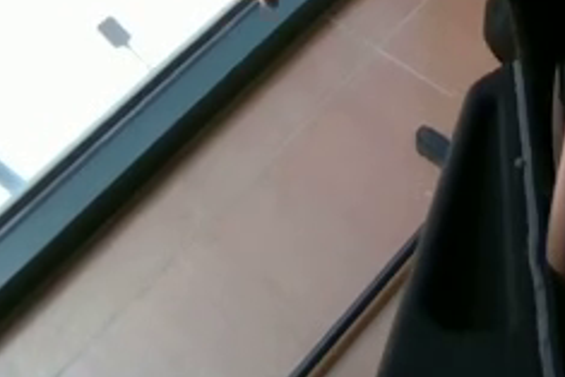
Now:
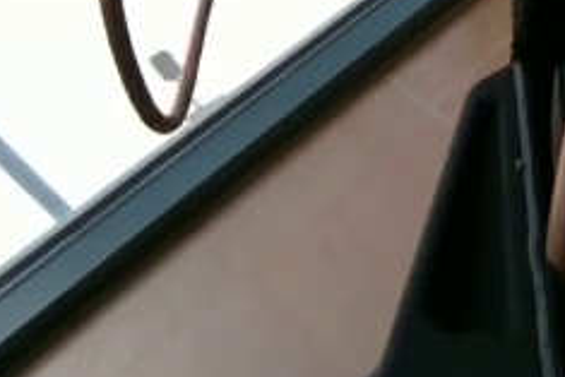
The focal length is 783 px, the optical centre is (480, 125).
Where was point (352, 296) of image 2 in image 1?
[317, 245]
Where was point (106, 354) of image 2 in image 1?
[76, 323]
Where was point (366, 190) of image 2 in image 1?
[323, 139]
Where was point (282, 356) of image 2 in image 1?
[253, 309]
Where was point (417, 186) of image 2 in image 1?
[373, 130]
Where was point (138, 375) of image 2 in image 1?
[110, 341]
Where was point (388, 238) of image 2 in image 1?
[349, 185]
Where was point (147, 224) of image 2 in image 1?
[103, 191]
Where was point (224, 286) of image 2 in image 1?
[188, 247]
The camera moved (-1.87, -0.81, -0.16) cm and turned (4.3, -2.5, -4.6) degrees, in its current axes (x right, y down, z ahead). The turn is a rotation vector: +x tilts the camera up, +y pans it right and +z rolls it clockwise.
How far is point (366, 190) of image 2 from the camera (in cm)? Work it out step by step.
Match in image 1: (323, 139)
Lens distortion: small
With the camera's turn undone = (323, 139) rotated by (-4.3, 2.5, 4.6) degrees = (355, 186)
Shift in x = 355 − 366 = -11 px
Pixels from centre = 355 − 480 = -125 px
Depth = (focal length × move right − pixels from centre × move ahead) / shift = (783 × (-1.87) − (-125) × (-0.16)) / (-11) = (-1464.21 − 20) / (-11) = -1484.21 / (-11) = 134.9 cm
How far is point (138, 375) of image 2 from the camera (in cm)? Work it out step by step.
Match in image 1: (110, 341)
Lens distortion: small
With the camera's turn undone = (110, 341) rotated by (-4.3, 2.5, 4.6) degrees = (125, 371)
Shift in x = 125 − 138 = -13 px
Pixels from centre = 125 − 480 = -355 px
Depth = (focal length × move right − pixels from centre × move ahead) / shift = (783 × (-1.87) − (-355) × (-0.16)) / (-13) = (-1464.21 − 56.8) / (-13) = -1521.01 / (-13) = 117.0 cm
